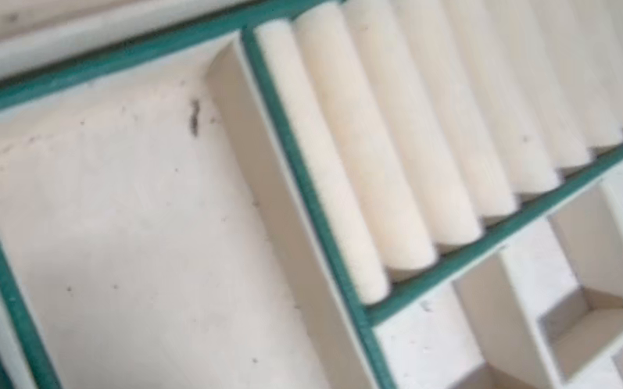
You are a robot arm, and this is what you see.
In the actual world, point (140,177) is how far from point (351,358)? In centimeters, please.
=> 5.9
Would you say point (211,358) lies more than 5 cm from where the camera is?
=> Yes
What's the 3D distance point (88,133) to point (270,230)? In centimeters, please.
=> 4.5
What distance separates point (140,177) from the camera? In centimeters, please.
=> 10.7
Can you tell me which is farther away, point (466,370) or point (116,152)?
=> point (466,370)
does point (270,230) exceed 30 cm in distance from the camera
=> No
